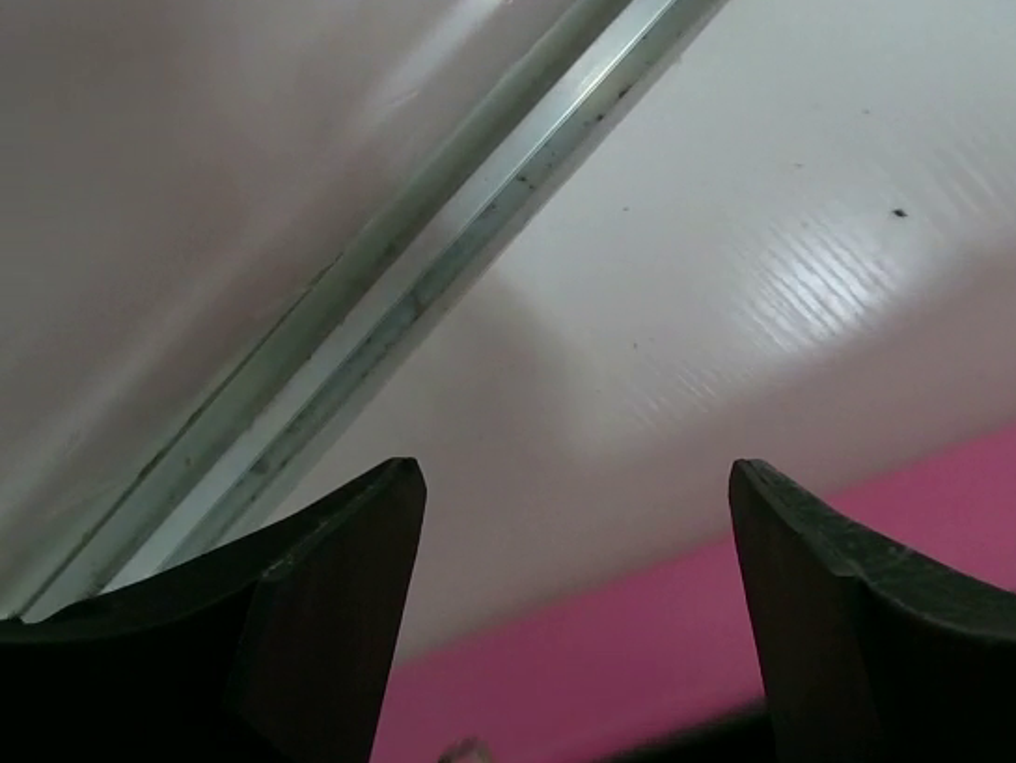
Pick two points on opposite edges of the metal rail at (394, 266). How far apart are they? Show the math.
Actual size ~ 3.5 cm
Edge pixels: (359, 235), (442, 310)
Size in the image = sqrt((442 - 359)**2 + (310 - 235)**2) = 112 px
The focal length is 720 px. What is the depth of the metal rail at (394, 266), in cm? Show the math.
Depth = focal length * actual size / size in the image = 720 * 3.5 / 112 = 22.5 cm
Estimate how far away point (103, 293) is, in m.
0.211
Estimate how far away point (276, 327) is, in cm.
23.3
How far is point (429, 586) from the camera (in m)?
0.248
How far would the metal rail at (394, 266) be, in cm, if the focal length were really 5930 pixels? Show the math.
Depth = focal length * actual size / size in the image = 5930 * 3.5 / 112 = 185.3 cm
